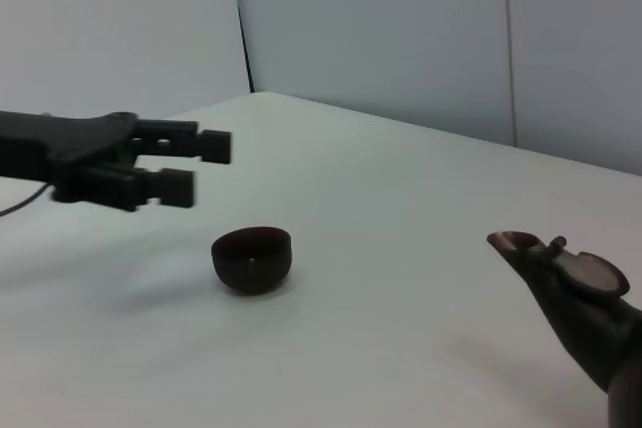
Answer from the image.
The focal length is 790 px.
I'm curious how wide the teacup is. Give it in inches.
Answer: roughly 1.9 inches
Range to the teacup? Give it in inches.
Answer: roughly 20.0 inches
